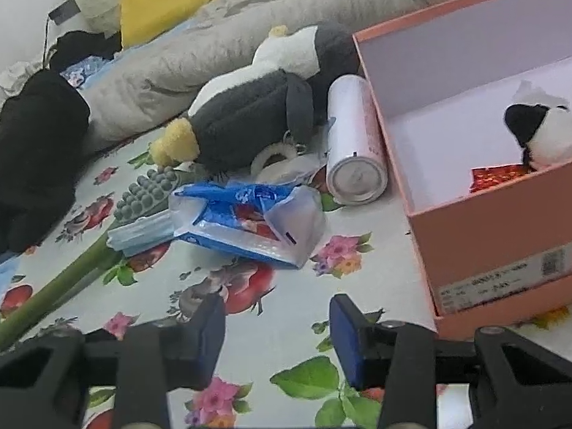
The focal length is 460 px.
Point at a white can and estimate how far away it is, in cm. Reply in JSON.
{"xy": [357, 160], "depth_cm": 42.6}
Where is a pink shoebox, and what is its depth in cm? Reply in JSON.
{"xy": [504, 254], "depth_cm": 23.6}
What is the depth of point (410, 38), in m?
0.493
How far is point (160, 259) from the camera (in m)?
0.524
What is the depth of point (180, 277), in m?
0.482
